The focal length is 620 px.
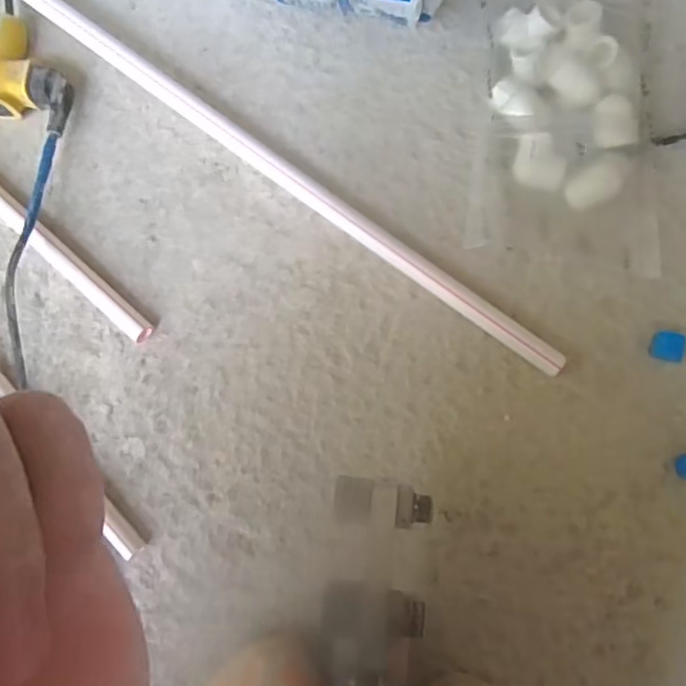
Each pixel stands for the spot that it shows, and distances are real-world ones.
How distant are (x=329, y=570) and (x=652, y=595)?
0.853ft

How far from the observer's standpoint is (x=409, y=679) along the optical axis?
1.564ft

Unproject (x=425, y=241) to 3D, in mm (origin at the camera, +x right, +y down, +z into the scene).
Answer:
(72, -87, 535)

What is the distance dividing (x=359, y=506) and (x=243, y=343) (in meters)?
0.19

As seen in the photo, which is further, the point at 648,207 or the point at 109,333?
the point at 109,333

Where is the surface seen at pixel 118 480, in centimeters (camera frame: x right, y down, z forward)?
(-19.8, 12.3, 54.8)

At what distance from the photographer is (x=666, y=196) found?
511mm

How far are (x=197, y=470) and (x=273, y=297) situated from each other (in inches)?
6.51

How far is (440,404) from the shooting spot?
0.52m

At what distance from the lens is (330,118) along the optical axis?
0.56 m

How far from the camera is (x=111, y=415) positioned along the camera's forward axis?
21.83 inches

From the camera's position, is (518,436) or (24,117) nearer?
(518,436)

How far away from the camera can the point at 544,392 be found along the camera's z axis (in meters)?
0.51

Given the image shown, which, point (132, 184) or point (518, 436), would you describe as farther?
point (132, 184)

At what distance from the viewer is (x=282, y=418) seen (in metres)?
0.54

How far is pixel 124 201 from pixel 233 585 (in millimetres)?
358

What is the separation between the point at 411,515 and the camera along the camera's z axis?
1.426 ft

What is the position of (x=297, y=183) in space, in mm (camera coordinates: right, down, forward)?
(-41, -141, 554)

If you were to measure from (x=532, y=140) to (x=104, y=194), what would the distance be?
382mm

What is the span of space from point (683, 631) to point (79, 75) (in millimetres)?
715

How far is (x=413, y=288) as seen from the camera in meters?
0.53
